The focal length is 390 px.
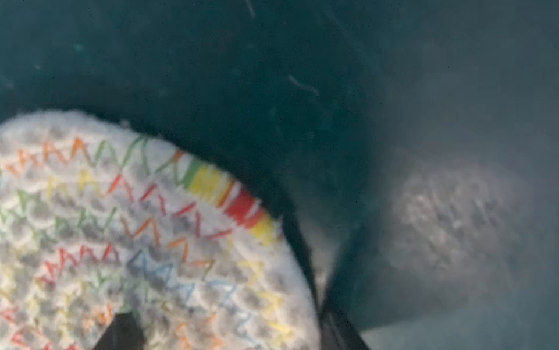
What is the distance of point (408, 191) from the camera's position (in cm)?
8.8

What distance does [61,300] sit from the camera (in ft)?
0.323

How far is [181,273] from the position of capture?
92 mm

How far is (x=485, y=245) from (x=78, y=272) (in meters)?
0.092

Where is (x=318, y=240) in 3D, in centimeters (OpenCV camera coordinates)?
(0.8, 1.3, 9.5)

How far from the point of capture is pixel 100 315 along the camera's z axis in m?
0.100

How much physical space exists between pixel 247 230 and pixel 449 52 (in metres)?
0.051

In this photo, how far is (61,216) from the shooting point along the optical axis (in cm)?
8.8

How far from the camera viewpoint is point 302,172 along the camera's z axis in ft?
0.288

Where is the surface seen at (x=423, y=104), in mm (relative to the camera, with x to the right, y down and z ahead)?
(27, -13, 80)

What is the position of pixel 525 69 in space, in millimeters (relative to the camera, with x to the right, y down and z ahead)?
(44, -19, 77)

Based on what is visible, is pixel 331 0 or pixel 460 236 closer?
pixel 331 0

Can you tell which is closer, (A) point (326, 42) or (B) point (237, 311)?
(A) point (326, 42)

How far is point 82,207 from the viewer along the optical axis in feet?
0.283

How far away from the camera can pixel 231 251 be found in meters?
0.089

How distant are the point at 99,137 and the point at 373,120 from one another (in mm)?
57

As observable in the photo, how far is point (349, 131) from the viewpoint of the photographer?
8.3 cm

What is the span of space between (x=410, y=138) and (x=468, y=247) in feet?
0.087

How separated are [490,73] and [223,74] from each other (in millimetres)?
50

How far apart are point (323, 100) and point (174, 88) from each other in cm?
3.1
